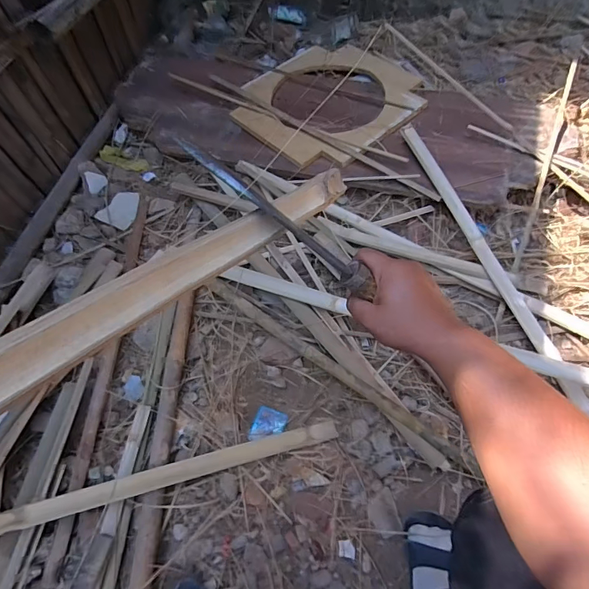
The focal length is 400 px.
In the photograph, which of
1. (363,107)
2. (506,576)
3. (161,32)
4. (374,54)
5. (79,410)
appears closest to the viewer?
(506,576)

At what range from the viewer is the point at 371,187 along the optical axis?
1021 millimetres

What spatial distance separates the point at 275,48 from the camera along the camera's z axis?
1.418 m

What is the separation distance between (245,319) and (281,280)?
0.406ft

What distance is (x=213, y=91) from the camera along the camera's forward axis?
1217mm

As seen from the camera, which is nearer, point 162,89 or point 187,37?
point 162,89

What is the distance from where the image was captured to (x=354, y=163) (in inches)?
40.60

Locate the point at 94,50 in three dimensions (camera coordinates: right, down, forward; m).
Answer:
(-0.571, -0.697, 1.154)

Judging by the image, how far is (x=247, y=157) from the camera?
1080 millimetres

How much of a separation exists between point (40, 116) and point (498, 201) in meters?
1.138

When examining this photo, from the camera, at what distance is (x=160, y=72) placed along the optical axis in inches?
50.35

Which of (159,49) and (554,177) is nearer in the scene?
(554,177)

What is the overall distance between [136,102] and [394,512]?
4.123ft

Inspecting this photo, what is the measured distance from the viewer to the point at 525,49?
49.96 inches

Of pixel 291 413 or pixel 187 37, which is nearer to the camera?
pixel 291 413

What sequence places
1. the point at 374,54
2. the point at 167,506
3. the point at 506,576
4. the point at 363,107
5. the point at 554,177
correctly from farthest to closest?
1. the point at 374,54
2. the point at 363,107
3. the point at 554,177
4. the point at 167,506
5. the point at 506,576

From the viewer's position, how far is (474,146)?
40.60 inches

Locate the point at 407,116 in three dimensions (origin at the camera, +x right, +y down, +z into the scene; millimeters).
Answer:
(305, -480, 1085)

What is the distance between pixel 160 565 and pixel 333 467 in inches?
12.74

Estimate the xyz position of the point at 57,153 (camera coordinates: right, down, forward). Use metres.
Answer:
(-0.634, -0.379, 1.086)

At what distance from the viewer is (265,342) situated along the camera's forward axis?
2.892ft

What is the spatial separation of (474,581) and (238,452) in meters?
0.484

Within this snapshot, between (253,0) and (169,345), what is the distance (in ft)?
4.564
